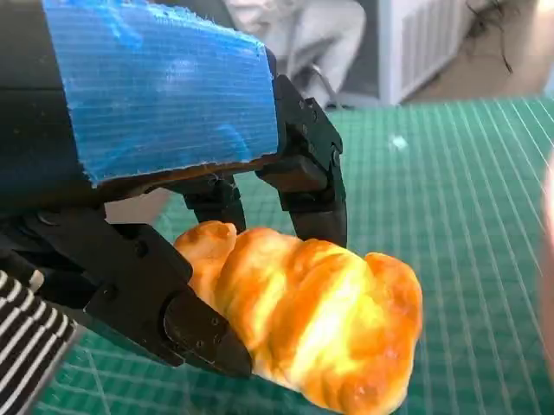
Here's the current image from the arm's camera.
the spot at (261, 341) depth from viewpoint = 9.6 centimeters
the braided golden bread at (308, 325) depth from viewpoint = 9.0 centimeters
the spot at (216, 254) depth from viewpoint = 11.4 centimeters
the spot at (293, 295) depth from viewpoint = 9.7 centimeters
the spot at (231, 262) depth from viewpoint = 10.8 centimeters
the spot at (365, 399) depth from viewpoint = 8.5 centimeters
